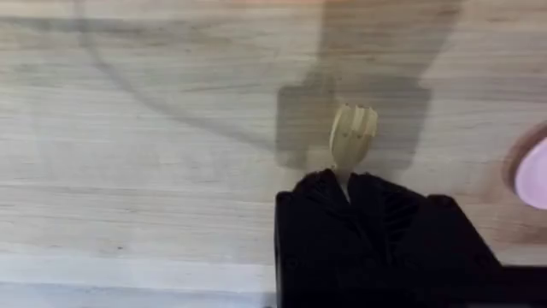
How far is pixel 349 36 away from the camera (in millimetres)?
198

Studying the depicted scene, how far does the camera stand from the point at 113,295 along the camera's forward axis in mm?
354

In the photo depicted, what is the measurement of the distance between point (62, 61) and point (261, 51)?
13.7 cm

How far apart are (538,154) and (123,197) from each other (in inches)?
13.23

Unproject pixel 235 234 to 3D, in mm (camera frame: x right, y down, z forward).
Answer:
(-34, 74, 296)

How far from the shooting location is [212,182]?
265 mm

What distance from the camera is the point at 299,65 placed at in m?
0.21

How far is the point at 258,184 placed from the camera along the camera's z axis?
0.866 feet

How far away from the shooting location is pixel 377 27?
0.640 ft

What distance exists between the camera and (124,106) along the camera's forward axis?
231mm

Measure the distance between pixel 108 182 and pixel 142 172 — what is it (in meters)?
0.03

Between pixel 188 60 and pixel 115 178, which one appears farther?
pixel 115 178

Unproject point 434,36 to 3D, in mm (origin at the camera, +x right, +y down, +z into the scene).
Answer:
(103, -76, 196)

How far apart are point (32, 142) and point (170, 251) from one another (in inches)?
6.03

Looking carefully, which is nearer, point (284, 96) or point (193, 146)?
point (284, 96)

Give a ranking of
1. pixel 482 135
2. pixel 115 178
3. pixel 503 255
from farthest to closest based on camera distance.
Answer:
pixel 503 255
pixel 115 178
pixel 482 135

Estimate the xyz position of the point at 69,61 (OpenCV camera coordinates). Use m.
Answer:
(-0.139, -0.065, 0.214)

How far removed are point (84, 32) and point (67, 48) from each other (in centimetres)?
1.9

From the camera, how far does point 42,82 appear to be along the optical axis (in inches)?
8.78

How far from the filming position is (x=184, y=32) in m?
0.20

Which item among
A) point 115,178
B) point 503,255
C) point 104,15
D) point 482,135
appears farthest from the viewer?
point 503,255

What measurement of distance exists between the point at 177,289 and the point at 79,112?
8.40 inches

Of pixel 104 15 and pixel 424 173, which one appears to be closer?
pixel 104 15
